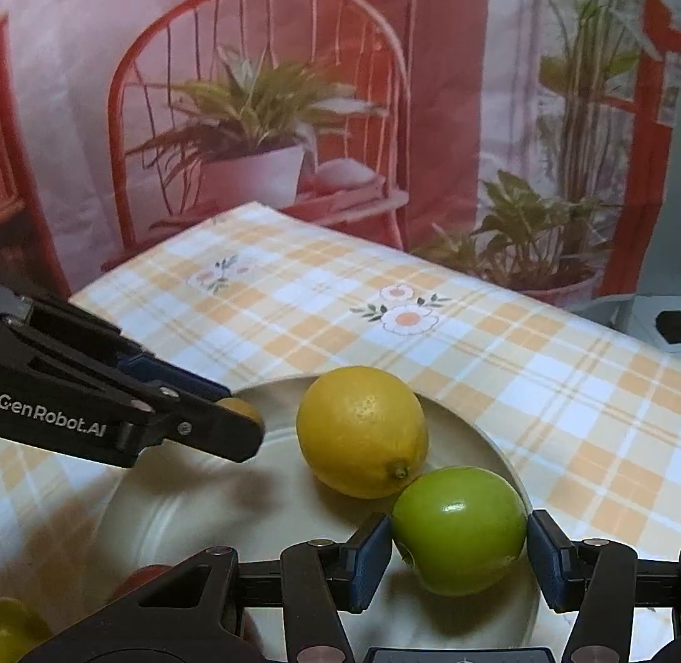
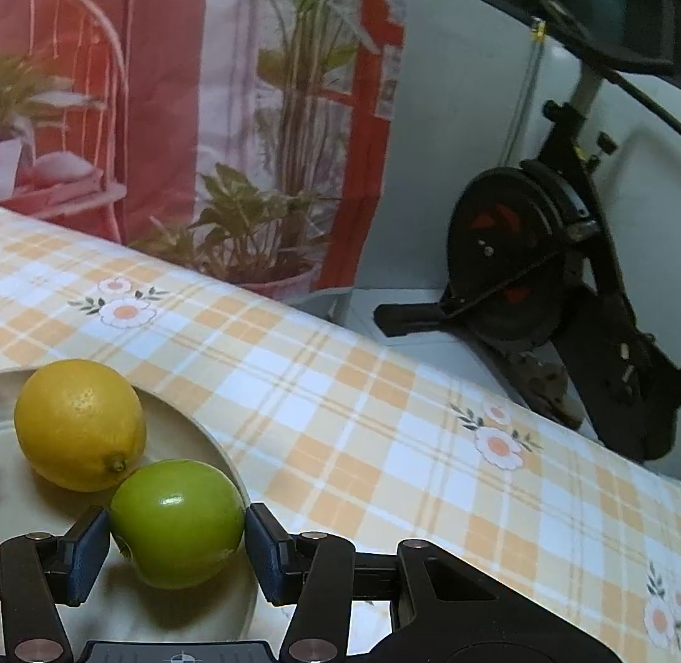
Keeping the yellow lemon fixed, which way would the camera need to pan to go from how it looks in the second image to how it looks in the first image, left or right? Left
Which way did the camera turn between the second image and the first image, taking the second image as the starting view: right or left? Left
